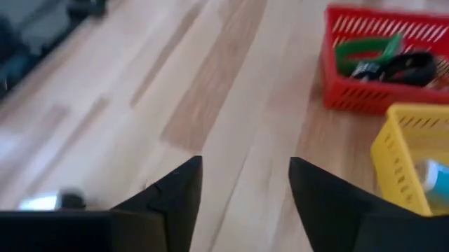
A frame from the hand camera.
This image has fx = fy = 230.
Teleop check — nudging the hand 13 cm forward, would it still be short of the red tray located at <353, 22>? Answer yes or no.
Yes.
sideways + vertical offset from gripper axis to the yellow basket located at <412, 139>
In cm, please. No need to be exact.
Right by 16 cm, down by 3 cm.
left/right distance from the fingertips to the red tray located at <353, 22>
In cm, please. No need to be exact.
Right by 13 cm.
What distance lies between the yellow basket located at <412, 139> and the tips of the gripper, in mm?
~194 mm.
